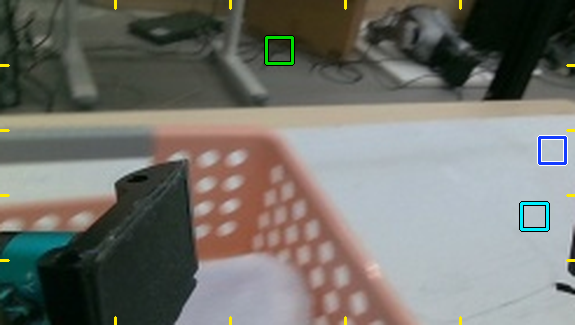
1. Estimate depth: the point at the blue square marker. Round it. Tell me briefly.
The point at the blue square marker sits about 0.54 m away.
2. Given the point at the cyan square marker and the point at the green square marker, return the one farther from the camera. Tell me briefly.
The point at the green square marker, I'd say.
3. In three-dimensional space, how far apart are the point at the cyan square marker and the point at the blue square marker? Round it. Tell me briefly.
About 0.16 m.
